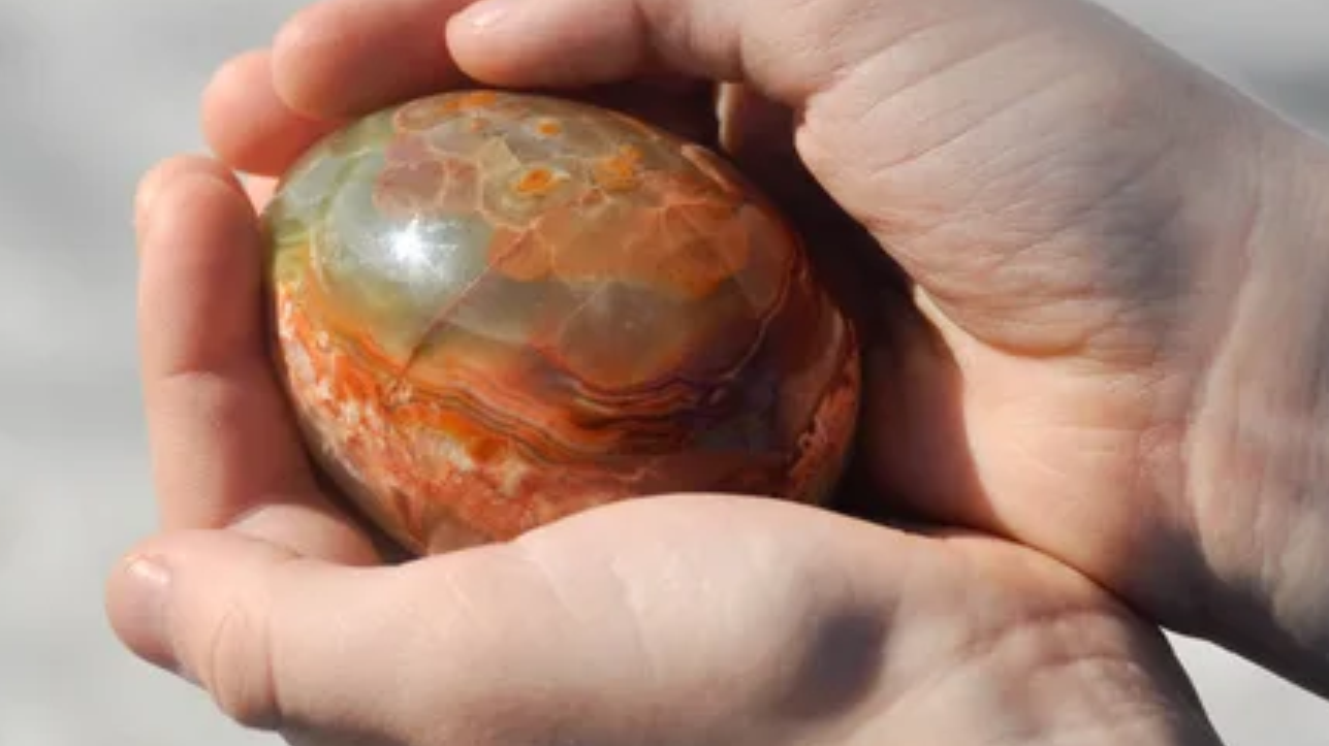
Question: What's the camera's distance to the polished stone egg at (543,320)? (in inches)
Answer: 13.0 in from the camera.

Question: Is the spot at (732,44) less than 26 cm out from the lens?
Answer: No.

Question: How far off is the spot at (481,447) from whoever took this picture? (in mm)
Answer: Its depth is about 331 mm.

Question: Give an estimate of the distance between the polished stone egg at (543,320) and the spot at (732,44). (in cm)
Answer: Looks like 4.6 cm.

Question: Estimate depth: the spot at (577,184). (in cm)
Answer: Maybe 33.8 cm.

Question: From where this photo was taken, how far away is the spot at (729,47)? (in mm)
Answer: That's 356 mm.

